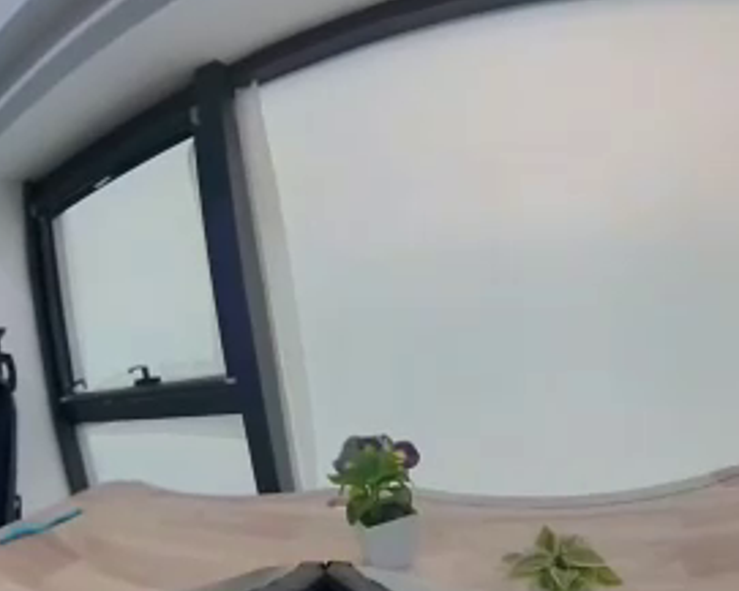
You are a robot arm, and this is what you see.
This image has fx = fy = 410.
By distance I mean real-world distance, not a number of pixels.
point <587, 72> to point <334, 333> straight line = 86.5 cm
point <85, 66> distance to camera = 85.6 cm
depth at point <137, 573> = 41.1 cm
estimated depth of point <587, 72> = 87.0 cm
more distant: point <287, 388> or point <454, 526> = point <287, 388>
sensor-to-point <334, 333> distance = 102.7 cm
point <407, 415> camera depth = 97.1 cm
